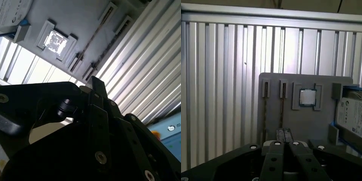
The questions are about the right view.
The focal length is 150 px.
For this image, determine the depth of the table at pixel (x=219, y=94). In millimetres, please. 324 mm
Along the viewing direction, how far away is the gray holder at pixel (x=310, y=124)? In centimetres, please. 32.9 cm
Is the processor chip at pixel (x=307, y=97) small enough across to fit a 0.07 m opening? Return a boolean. true
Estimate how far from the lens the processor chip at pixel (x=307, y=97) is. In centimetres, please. 31.2 cm
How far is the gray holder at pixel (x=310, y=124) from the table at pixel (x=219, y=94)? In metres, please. 0.209 m
